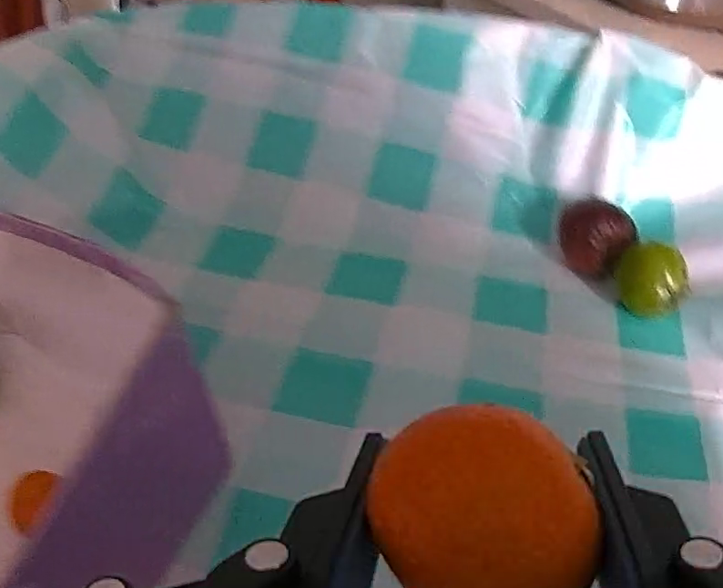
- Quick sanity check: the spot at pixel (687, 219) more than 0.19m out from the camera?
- Yes.
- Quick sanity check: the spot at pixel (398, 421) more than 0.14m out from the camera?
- Yes.
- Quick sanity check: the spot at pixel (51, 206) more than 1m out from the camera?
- No.
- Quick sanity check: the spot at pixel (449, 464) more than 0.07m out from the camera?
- Yes.
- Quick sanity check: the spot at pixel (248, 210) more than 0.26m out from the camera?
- Yes.
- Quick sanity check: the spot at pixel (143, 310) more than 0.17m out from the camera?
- Yes.
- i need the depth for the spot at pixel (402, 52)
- 0.455m.
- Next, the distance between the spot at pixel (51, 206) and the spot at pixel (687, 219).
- 0.530m.
